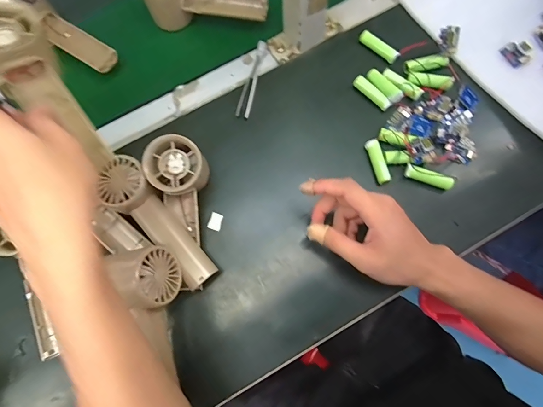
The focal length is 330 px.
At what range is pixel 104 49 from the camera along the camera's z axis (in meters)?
0.40

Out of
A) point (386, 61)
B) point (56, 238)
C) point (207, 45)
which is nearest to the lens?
point (56, 238)

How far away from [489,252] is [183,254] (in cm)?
52.0

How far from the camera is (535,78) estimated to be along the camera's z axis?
38.6 cm

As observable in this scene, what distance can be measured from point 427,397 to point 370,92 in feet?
1.31

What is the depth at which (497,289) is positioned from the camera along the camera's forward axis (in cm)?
32.9

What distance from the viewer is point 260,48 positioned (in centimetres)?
40.9

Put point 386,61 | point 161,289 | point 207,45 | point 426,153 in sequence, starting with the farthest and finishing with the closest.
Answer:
point 207,45 → point 386,61 → point 426,153 → point 161,289

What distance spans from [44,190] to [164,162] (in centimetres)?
15.0

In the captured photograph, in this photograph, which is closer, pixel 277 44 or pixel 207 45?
pixel 277 44

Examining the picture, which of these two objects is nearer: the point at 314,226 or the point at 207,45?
the point at 314,226

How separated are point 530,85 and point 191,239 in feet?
1.41

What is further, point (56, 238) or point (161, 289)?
point (161, 289)

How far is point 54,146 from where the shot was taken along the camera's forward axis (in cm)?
20.3

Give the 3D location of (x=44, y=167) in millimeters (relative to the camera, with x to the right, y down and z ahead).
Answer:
(-131, -21, 188)

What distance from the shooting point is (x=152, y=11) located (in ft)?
1.37

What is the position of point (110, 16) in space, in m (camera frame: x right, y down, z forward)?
(-0.240, -0.278, 0.486)

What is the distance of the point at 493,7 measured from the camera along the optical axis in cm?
41.7

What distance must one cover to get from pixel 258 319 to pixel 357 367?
231mm

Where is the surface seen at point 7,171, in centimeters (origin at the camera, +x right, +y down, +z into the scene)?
(-15.1, -1.8, 18.7)

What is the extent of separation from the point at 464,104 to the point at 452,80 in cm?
3.1

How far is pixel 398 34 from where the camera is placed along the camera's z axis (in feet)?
1.48

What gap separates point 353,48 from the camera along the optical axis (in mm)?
412
